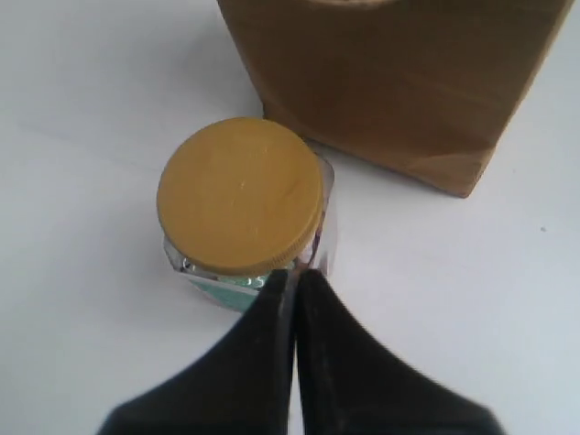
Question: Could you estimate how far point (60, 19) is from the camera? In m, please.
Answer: 0.552 m

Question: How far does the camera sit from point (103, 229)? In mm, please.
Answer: 436 mm

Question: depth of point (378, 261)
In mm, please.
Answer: 395 mm

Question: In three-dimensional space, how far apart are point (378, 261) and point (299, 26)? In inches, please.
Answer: 8.1 in

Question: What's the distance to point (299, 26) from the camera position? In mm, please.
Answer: 296 mm

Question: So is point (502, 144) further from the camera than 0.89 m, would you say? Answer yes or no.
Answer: No

